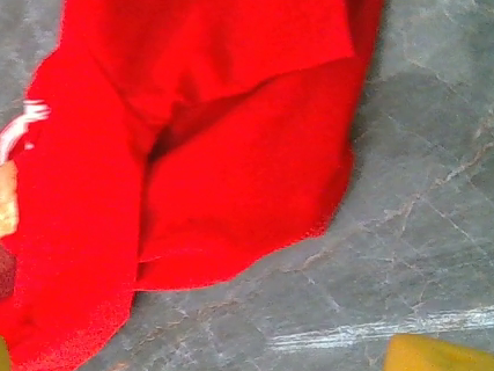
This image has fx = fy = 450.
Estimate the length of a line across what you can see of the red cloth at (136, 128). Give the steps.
Physical size: about 14.7 cm
Edge pixels: (35, 77), (326, 223)
Apparent size = sqrt((326 - 35)^2 + (223 - 77)^2) = 326 px
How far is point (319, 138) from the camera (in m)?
0.17
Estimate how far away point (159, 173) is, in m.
0.20
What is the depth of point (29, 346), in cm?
31.3
